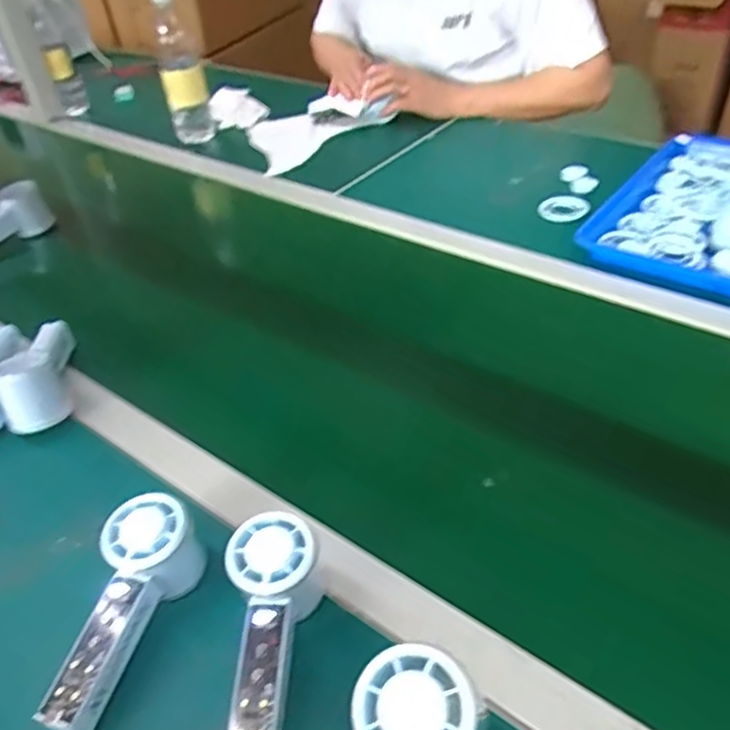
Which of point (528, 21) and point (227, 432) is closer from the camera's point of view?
point (528, 21)

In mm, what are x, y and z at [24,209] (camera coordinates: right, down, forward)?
(-470, -213, 934)

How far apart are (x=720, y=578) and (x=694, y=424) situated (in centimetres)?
26.4

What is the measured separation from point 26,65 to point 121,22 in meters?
1.37

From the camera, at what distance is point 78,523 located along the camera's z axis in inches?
20.57

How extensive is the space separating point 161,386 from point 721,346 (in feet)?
3.30

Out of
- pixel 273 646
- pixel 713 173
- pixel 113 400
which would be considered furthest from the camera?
pixel 713 173

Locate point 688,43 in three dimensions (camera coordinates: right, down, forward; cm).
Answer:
(113.0, -111.6, 239.9)

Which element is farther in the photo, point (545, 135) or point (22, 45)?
point (22, 45)

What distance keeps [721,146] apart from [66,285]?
977 millimetres

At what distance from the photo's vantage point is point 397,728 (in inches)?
11.83

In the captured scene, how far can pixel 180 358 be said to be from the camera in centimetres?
129.6

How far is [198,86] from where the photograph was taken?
3.767 feet

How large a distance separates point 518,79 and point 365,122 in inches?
10.40

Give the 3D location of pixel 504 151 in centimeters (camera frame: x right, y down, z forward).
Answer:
(22.5, -34.5, 110.4)

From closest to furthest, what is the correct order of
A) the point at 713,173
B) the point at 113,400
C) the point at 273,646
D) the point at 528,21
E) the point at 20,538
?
the point at 273,646
the point at 20,538
the point at 113,400
the point at 713,173
the point at 528,21

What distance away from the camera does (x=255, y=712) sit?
0.37 meters

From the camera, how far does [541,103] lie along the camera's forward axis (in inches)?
45.09

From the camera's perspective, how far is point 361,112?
112.2cm

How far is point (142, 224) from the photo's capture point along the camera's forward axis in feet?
4.94

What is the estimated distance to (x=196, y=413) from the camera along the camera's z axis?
4.425 ft

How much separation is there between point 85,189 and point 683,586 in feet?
4.57

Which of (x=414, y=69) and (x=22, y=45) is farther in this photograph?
(x=22, y=45)
